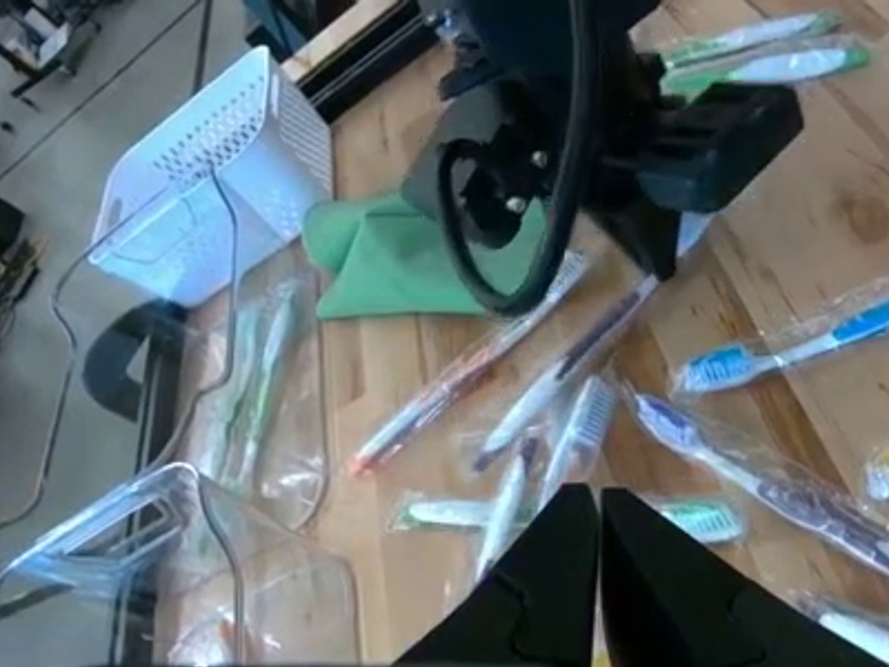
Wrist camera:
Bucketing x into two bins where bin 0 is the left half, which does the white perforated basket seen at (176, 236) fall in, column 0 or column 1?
Column 0
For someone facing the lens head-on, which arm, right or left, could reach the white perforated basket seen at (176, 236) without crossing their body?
Right
